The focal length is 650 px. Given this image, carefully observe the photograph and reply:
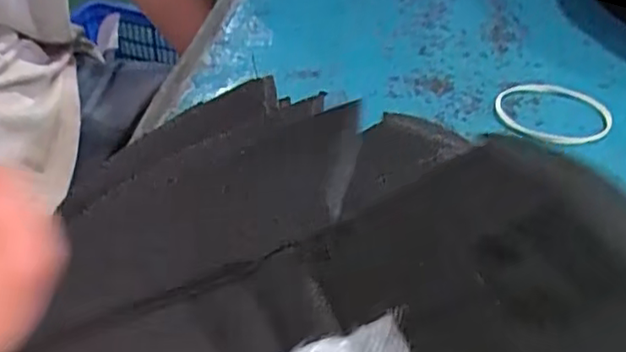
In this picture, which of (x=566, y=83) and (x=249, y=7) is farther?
(x=249, y=7)

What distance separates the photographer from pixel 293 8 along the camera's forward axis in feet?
1.447

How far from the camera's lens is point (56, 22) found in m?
0.512

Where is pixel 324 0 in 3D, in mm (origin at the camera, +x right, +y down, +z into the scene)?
(9, -129, 474)

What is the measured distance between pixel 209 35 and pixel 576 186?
1.000 feet

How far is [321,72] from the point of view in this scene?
0.387 meters

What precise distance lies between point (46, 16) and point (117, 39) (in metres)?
0.832

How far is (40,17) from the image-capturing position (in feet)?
1.704

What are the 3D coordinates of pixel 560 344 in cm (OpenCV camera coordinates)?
(4.7, 3.2, 12.4)

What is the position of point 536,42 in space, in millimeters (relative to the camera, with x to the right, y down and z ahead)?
(147, -88, 431)

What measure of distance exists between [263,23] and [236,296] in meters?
0.316

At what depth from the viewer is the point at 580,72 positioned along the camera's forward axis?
16.02 inches

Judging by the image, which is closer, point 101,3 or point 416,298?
point 416,298

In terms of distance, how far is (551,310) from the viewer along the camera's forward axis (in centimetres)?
12.9

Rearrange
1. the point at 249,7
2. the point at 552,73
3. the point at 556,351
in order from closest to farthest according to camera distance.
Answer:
the point at 556,351 < the point at 552,73 < the point at 249,7

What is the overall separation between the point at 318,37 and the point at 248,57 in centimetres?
5.4

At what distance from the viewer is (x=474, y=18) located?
0.453m

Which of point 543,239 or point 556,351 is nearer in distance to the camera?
point 556,351

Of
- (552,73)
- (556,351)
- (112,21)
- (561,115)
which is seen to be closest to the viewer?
(556,351)

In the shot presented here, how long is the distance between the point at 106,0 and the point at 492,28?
42.22 inches

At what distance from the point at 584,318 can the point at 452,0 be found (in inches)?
15.48

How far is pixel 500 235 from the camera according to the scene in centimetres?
14.7

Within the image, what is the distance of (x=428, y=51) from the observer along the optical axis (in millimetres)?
418
